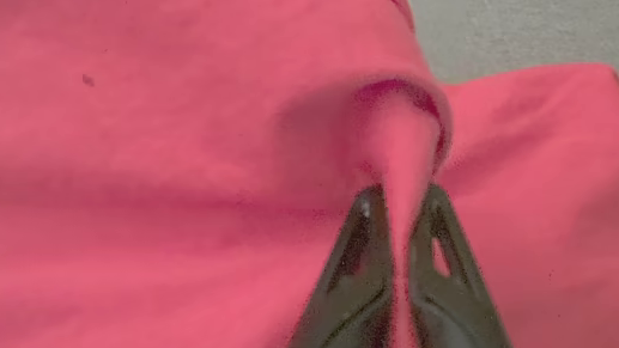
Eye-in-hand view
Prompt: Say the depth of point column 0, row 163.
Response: Roughly 5.7 inches.

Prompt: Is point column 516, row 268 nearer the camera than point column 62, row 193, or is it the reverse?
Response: Pretty sure it's point column 62, row 193.

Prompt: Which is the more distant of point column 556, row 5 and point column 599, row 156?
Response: I think point column 556, row 5.

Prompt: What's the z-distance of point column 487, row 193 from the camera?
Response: Roughly 9.6 inches from the viewpoint.

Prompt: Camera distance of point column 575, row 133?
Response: I'd estimate 10.3 inches.

